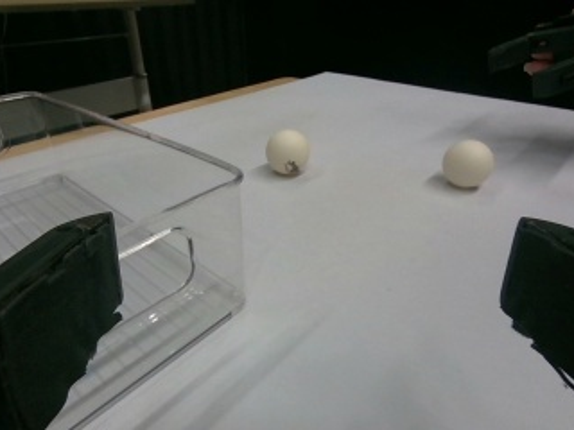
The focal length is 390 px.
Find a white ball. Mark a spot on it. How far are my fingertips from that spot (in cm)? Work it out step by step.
Where the fingertips would meet: pixel (307, 241), depth: about 11.4 cm
White ball: pixel (469, 156), depth: about 31.8 cm
Forward = object depth - fingertip depth = 31.8 - 11.4 = 20.4 cm
Right of the fingertips: about 15.0 cm
Down from the fingertips: about -5.6 cm
Straight-line distance = sqrt(forward^2 + right^2 + down^2) = sqrt(20.4^2 + 15.0^2 + (-5.6)^2) = 25.9 cm
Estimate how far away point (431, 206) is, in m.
0.31
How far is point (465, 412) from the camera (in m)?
0.16
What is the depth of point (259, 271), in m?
0.24
